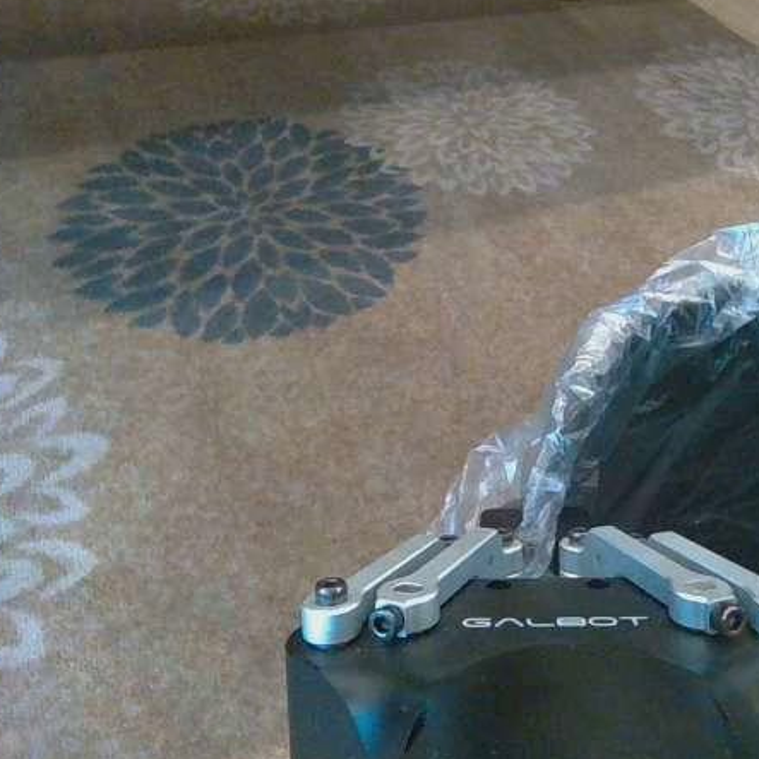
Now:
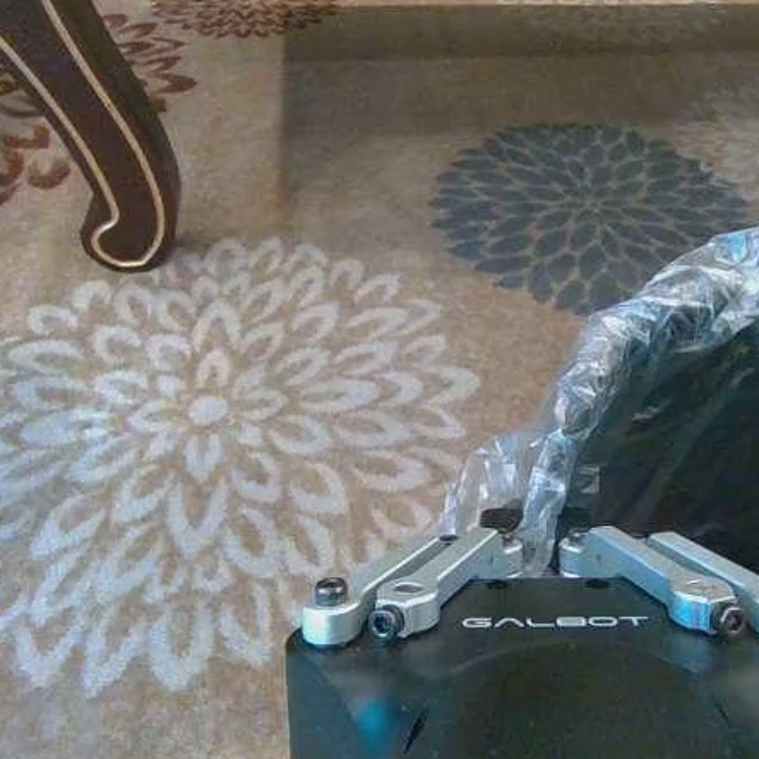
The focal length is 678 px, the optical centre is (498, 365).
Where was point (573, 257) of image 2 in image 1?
[225, 277]
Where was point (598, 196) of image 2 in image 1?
[256, 201]
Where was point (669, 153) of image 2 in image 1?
[337, 143]
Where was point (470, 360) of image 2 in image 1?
[98, 420]
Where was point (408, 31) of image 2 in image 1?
[27, 26]
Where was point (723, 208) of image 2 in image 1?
[394, 196]
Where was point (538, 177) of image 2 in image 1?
[186, 189]
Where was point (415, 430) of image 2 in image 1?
[23, 522]
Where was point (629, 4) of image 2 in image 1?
out of view
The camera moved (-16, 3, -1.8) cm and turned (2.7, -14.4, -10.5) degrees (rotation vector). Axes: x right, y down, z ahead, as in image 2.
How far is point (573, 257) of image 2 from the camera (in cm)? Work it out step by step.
Same point in image 1: (225, 277)
Lens distortion: small
With the camera's turn undone = (225, 277) rotated by (-2.7, 14.4, 10.5) degrees = (424, 284)
Shift in x = 424 − 573 = -149 px
Pixels from centre = 424 − 498 = -74 px
Depth = (focal length × move right − pixels from centre × move ahead) ÷ shift = (678 × (-16) − (-74) × (-1.8)) ÷ (-149) = (-10848 − 133.2) ÷ (-149) = -10981.2 ÷ (-149) = 73.7 cm
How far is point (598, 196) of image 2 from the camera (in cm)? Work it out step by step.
Same point in image 1: (256, 201)
Lens distortion: small
With the camera's turn undone = (256, 201) rotated by (-2.7, 14.4, 10.5) degrees = (465, 218)
Shift in x = 465 − 598 = -133 px
Pixels from centre = 465 − 498 = -33 px
Depth = (focal length × move right − pixels from centre × move ahead) ÷ shift = (678 × (-16) − (-33) × (-1.8)) ÷ (-133) = (-10848 − 59.4) ÷ (-133) = -10907.4 ÷ (-133) = 82.0 cm
